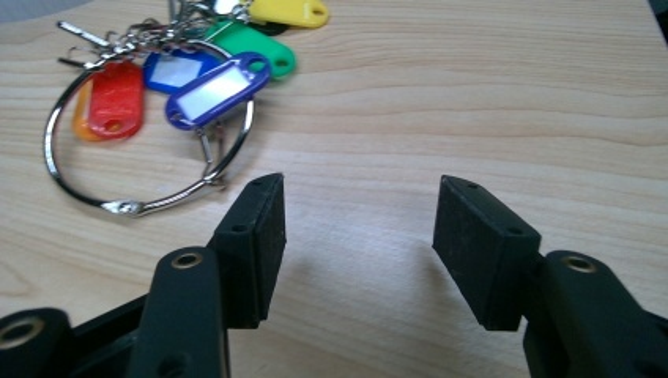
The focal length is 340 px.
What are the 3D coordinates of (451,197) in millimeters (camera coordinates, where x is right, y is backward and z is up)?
(31, -89, -2)

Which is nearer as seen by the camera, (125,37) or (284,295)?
(284,295)

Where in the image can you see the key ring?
[150,117]

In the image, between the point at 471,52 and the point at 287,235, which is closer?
the point at 287,235

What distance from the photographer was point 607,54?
0.530ft

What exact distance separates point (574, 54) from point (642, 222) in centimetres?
8.9

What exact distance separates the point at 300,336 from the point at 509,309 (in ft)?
0.199

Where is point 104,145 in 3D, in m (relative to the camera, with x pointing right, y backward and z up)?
(-0.100, -0.149, 0.019)

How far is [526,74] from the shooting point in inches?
6.20

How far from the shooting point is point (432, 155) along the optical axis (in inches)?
5.40

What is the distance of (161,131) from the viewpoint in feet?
0.494

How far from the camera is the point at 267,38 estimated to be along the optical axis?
168 millimetres

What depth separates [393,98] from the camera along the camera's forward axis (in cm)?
15.4

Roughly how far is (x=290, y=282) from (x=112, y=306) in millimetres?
59

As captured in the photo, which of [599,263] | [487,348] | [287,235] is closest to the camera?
[599,263]

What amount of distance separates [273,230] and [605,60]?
0.176 meters

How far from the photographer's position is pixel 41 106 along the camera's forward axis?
6.53 inches

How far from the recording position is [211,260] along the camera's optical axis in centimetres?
6.6
